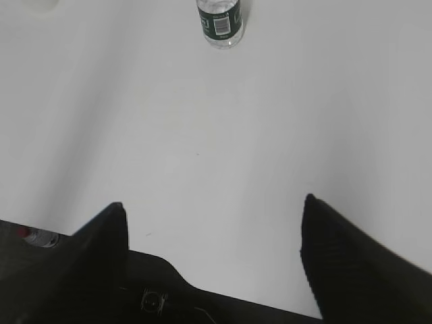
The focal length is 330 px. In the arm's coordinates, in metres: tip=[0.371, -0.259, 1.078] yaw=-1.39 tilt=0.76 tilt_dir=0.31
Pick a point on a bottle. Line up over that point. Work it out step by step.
Bottle: at (219, 23)
Going straight down, the gripper lands at: (240, 249)
Offset right in the image ~ -0.014 m
Offset up in the image ~ 0.273 m
Image right, in the arm's axes = (cos(yaw), sin(yaw)) = (cos(-1.39), sin(-1.39)) = (0.180, -0.984)
Image up, in the arm's axes = (-sin(yaw), cos(yaw)) = (0.984, 0.180)
Move = offset right * image right + offset up * image up = -0.014 * (0.180, -0.984) + 0.273 * (0.984, 0.180) = (0.266, 0.063) m
Goal = tip + move = (0.371, -0.259) + (0.266, 0.063) = (0.637, -0.196) m
Length of the move = sqrt(0.266**2 + 0.063**2) = 0.273 m
Lined up before the move (within 0.02 m)? 0.273 >= 0.02, so no
